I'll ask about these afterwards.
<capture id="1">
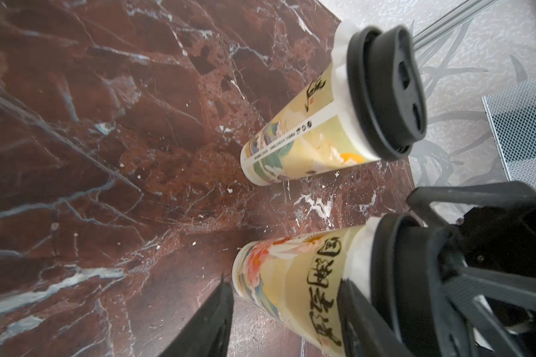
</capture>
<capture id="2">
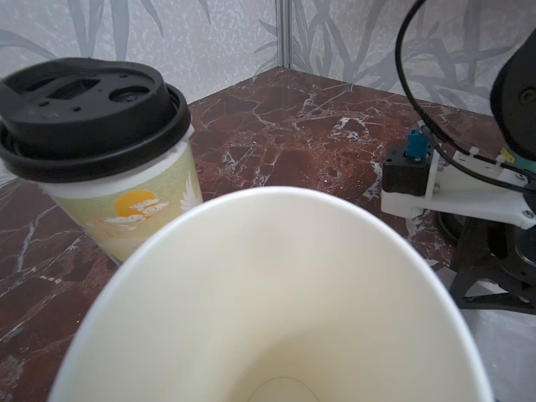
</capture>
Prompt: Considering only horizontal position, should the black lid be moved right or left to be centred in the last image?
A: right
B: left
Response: A: right

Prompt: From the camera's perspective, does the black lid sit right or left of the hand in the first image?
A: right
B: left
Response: A: right

